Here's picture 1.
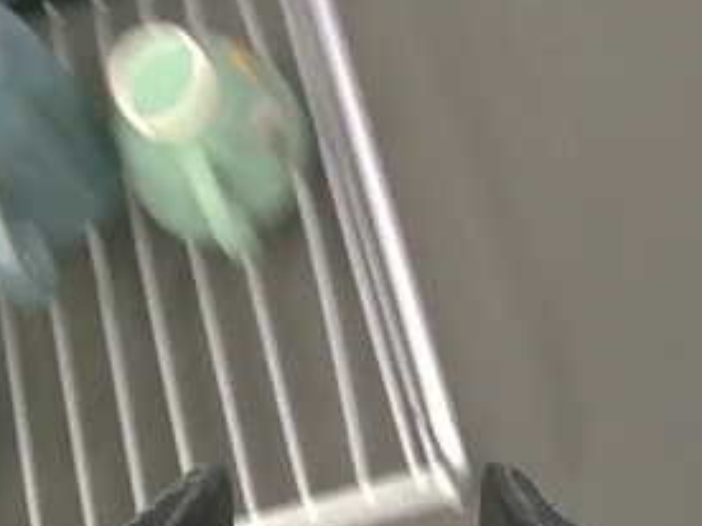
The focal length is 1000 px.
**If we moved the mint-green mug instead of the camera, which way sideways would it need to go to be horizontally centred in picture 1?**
right

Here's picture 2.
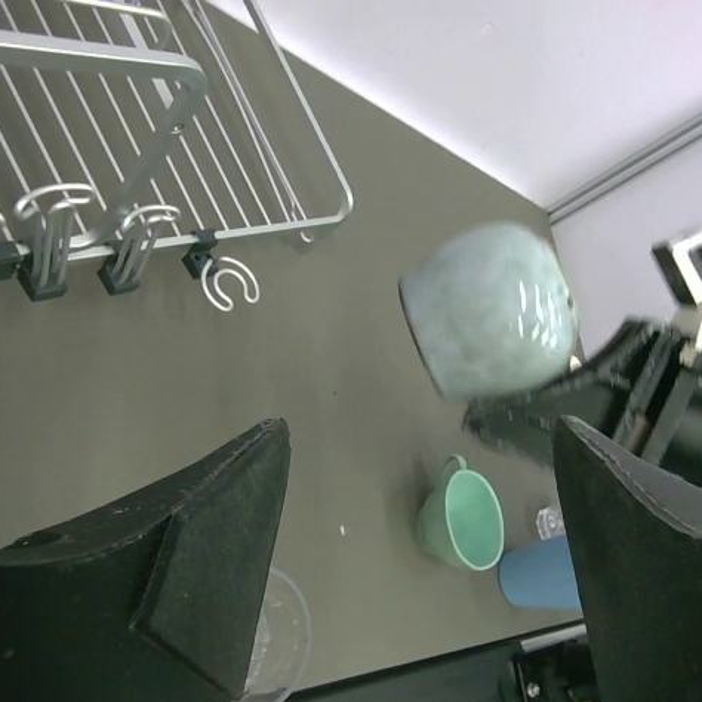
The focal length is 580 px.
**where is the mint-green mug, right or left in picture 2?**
right

